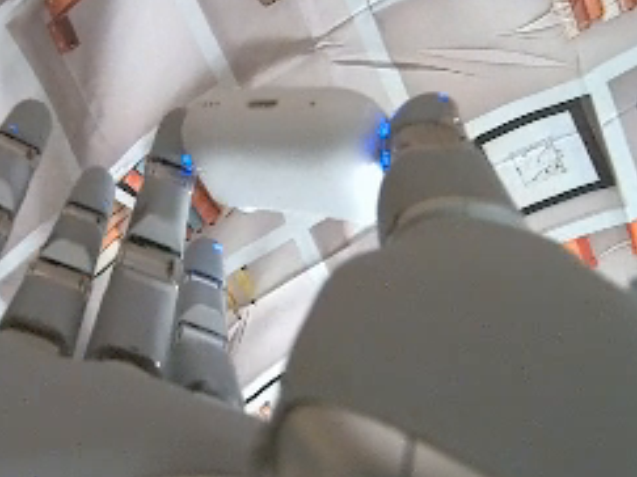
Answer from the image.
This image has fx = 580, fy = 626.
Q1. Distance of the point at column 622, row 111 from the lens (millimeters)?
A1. 671 millimeters

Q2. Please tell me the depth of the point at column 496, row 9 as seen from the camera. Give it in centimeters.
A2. 62.4 centimeters

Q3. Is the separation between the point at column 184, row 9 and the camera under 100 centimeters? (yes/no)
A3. yes

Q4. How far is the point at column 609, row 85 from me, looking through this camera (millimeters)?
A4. 661 millimeters

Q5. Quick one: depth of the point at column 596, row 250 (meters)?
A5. 0.715 meters

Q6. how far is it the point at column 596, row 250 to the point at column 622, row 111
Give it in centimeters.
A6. 13.6 centimeters

